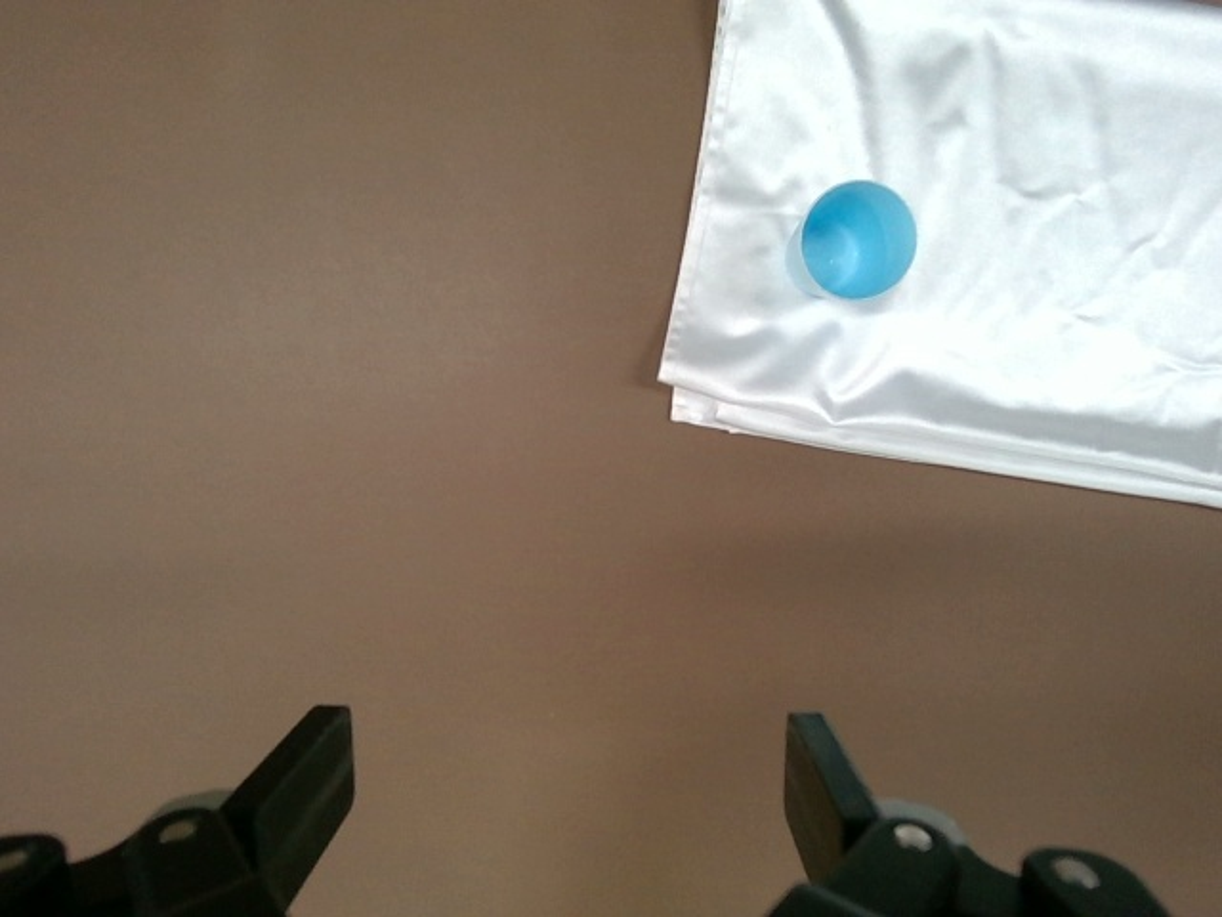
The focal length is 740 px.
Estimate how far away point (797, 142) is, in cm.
54.0
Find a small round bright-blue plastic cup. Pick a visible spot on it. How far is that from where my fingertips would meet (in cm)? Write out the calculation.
Where the fingertips would meet: pixel (570, 746), depth ≈ 16.4 cm
Small round bright-blue plastic cup: pixel (860, 230), depth ≈ 53.6 cm
Forward = object depth - fingertip depth = 53.6 - 16.4 = 37.2 cm
Right of the fingertips ≈ 18.7 cm
Down from the fingertips ≈ -23.4 cm
Distance = sqrt(forward^2 + right^2 + down^2) = sqrt(37.2^2 + 18.7^2 + (-23.4)^2) = 47.8 cm
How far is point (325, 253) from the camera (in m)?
0.554
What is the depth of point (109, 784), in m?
0.609
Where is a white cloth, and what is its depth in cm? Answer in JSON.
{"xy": [1045, 132], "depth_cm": 54.0}
